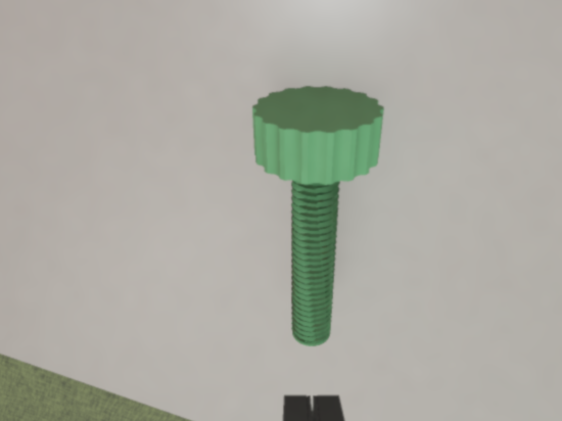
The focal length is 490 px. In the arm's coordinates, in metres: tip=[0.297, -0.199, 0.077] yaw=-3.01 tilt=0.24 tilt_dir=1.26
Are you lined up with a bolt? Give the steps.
Bolt: pixel (309, 153)
Going straight down, the gripper lands at: (319, 267)
Gap right in the picture: about -0.006 m
Gap up in the picture: about 0.062 m
Picture right, in the arm's axes = (cos(yaw), sin(yaw)) = (cos(-3.01), sin(-3.01)) = (-0.991, -0.131)
Picture up, in the arm's axes = (-sin(yaw), cos(yaw)) = (0.131, -0.991)
Move = gap right * picture right + gap up * picture up = -0.006 * (-0.991, -0.131) + 0.062 * (0.131, -0.991) = (0.014, -0.061) m
New position = tip + move = (0.297, -0.199) + (0.014, -0.061) = (0.311, -0.260) m
Length of the move = sqrt(0.014^2 + (-0.061)^2) = 0.063 m
Lined up (within 0.02 m)? 0.063 >= 0.02, so no
